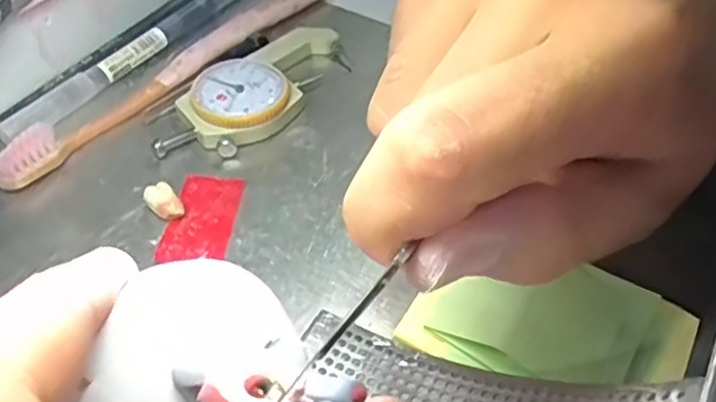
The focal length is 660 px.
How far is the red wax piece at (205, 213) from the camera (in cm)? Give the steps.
Endpoints: (155, 261), (244, 181)
Real span ~ 4.1 cm
Span in pixels = sqrt((244 - 155)**2 + (261 - 181)**2) = 120 px
Depth = focal length * real span / span in pixels = 660 * 4.1 / 120 = 22.5 cm
